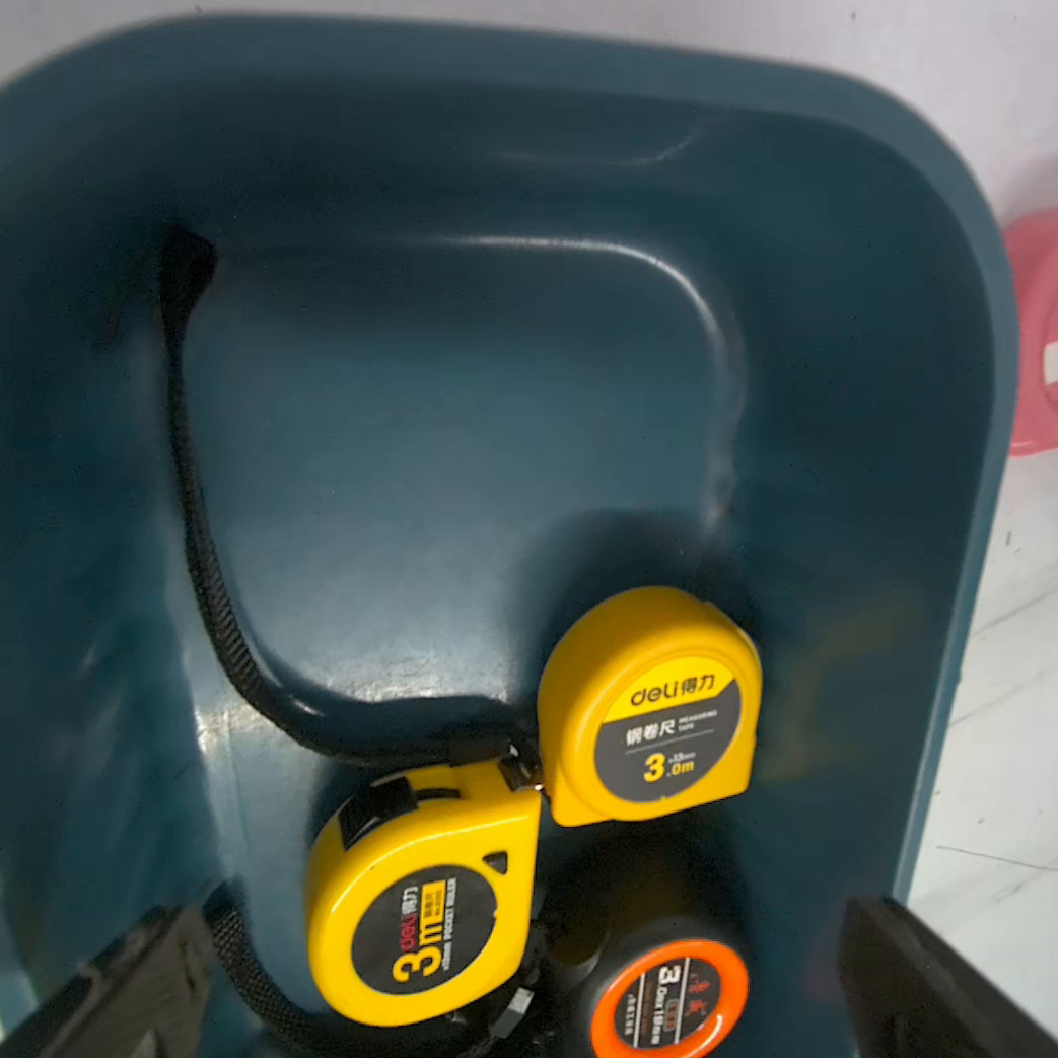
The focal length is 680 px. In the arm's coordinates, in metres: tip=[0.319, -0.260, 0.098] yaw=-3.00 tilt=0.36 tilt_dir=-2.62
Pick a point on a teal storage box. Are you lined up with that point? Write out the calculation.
Teal storage box: at (608, 318)
Spot straight below the gripper: (388, 656)
Offset right in the picture: about 0.053 m
Offset up in the picture: about 0.072 m
Picture right, in the arm's axes = (cos(yaw), sin(yaw)) = (cos(-3.00), sin(-3.00)) = (-0.990, -0.141)
Picture up, in the arm's axes = (-sin(yaw), cos(yaw)) = (0.141, -0.990)
Move = offset right * picture right + offset up * picture up = 0.053 * (-0.990, -0.141) + 0.072 * (0.141, -0.990) = (-0.042, -0.079) m
Target = tip + move = (0.319, -0.260) + (-0.042, -0.079) = (0.277, -0.339) m
Distance to move = sqrt((-0.042)^2 + (-0.079)^2) = 0.089 m
Lined up (within 0.02 m)? 0.089 >= 0.02, so no
